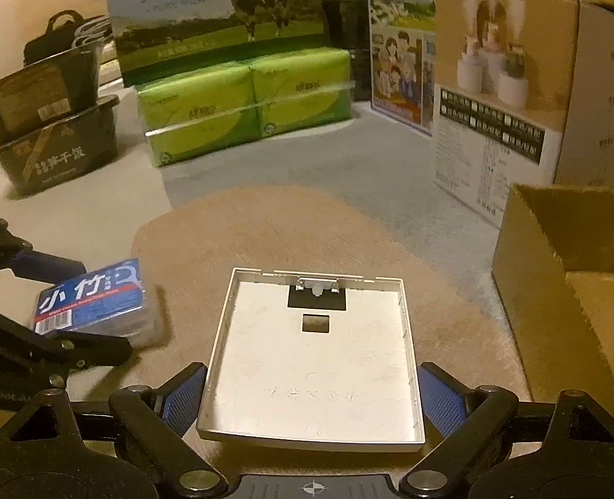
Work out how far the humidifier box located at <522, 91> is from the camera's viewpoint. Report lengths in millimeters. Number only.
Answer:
210
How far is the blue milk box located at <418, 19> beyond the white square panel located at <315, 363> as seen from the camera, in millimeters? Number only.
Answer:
232
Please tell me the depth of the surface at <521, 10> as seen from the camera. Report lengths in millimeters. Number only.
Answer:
183
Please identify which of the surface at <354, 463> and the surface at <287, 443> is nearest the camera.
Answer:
surface at <287, 443>
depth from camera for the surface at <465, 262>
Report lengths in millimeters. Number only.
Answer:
247
